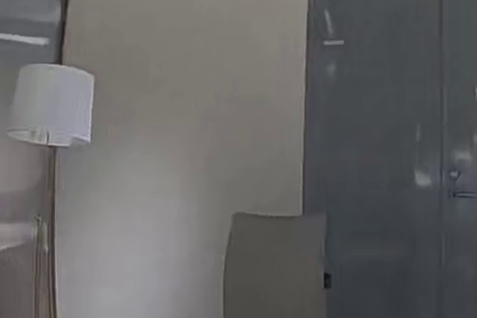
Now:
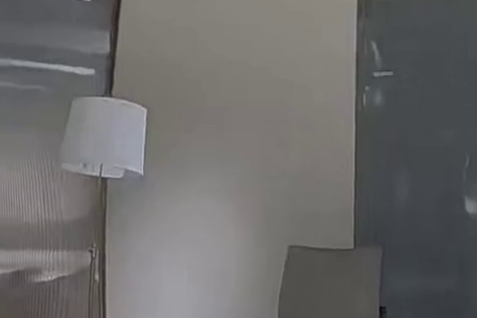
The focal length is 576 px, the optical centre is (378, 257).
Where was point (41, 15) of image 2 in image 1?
out of view
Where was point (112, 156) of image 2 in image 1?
[60, 125]
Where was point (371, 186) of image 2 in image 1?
[320, 155]
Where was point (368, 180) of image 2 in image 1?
[317, 149]
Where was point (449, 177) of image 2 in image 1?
[398, 146]
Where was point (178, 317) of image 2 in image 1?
[126, 287]
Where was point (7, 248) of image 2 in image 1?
out of view
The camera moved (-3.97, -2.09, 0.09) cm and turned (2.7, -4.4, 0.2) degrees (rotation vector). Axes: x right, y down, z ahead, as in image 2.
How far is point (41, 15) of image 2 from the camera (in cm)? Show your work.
Same point in image 1: out of view, so can't triangulate
Estimated depth ~ 220.1 cm
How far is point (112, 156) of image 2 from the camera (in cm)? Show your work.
Same point in image 1: (60, 125)
Lens distortion: too large to triangulate
Estimated depth ~ 219.5 cm
